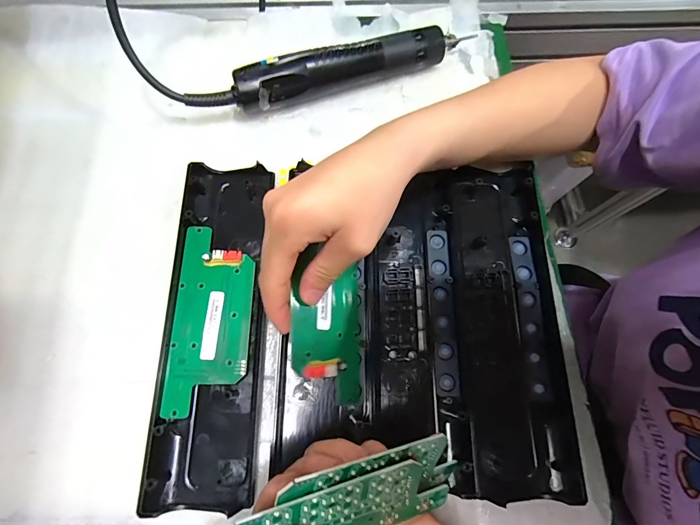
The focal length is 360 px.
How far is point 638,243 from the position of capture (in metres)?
1.14

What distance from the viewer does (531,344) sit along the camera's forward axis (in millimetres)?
270

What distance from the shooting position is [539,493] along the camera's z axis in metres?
0.24

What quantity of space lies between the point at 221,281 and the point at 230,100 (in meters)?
0.15

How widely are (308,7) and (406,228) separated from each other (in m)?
0.27

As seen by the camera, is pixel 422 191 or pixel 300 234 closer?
pixel 300 234

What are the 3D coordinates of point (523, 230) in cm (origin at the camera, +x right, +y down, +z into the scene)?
(14.5, -2.6, 29.7)

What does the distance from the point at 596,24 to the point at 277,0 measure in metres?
0.36

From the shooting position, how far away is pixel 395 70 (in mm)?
335

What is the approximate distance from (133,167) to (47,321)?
14.0 centimetres

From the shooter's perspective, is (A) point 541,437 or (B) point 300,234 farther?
(A) point 541,437

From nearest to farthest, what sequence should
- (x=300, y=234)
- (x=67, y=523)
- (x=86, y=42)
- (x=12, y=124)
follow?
1. (x=300, y=234)
2. (x=67, y=523)
3. (x=12, y=124)
4. (x=86, y=42)

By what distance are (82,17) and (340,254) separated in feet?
1.21

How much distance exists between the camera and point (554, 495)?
234 millimetres

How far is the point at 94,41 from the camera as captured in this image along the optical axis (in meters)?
0.34

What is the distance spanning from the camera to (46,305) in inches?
10.80

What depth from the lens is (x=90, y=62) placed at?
1.090ft

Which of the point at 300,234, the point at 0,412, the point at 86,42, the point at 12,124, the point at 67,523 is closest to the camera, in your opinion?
the point at 300,234

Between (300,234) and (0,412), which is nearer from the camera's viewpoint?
(300,234)

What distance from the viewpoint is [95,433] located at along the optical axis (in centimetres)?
25.0

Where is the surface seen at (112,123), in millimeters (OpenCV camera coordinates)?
(-213, -125, 319)

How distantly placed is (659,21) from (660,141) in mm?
289

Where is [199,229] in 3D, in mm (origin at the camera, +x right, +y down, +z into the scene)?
(-118, -26, 280)
